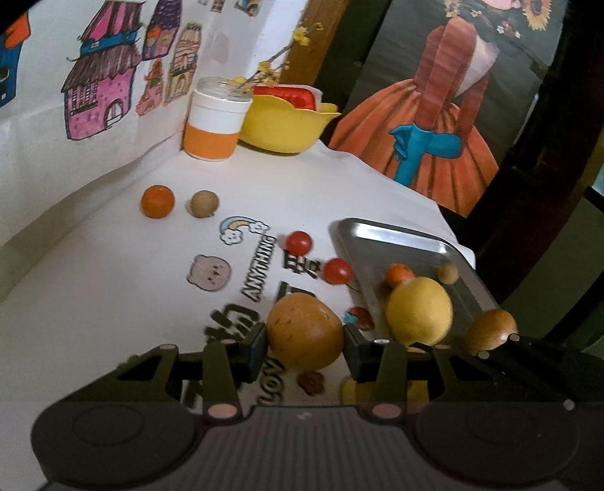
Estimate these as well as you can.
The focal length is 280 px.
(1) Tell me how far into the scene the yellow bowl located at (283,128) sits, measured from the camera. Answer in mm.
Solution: approx. 394 millimeters
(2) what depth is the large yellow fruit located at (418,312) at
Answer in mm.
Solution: approx. 195 millimeters
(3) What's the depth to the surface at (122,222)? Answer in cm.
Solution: approx. 20.8 centimeters
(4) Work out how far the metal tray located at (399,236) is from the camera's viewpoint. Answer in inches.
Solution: approx. 13.8 inches
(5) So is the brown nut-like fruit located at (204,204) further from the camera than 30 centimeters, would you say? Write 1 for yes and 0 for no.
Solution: 0
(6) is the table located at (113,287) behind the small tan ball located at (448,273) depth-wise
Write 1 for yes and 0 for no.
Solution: 0
